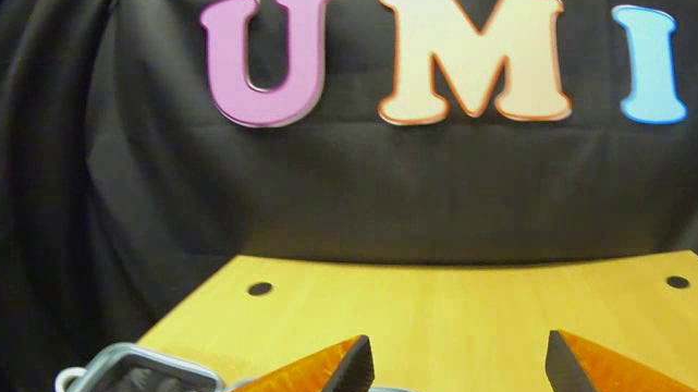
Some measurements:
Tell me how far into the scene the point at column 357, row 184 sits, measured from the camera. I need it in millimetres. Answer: 652
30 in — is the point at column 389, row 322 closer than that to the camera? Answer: yes
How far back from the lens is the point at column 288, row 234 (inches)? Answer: 28.8
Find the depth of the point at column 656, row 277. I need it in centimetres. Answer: 44.4
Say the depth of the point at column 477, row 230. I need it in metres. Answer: 0.628
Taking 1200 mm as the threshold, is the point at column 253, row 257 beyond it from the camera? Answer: no
